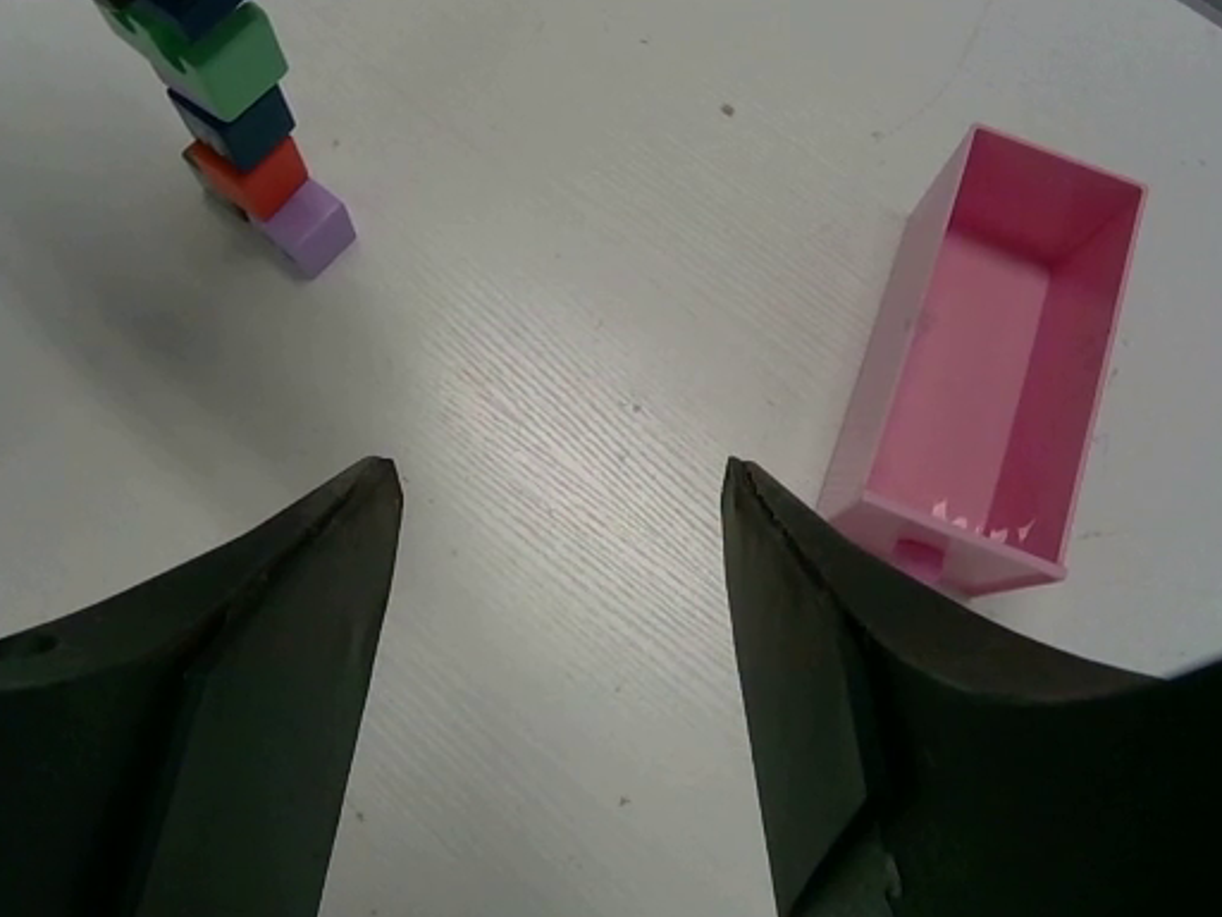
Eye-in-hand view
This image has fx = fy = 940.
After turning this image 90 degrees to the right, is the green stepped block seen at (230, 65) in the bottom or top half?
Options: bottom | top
top
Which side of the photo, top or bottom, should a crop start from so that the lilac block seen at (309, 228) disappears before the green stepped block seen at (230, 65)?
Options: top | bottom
bottom
